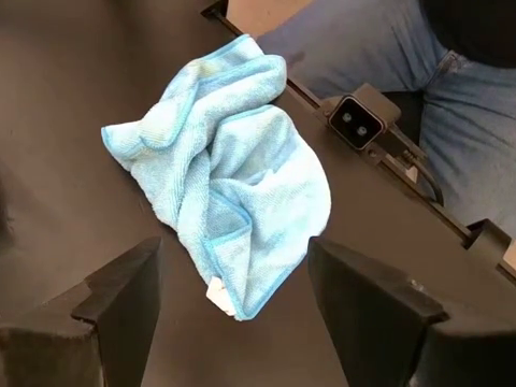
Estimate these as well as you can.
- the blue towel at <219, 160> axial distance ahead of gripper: 18.8 centimetres.
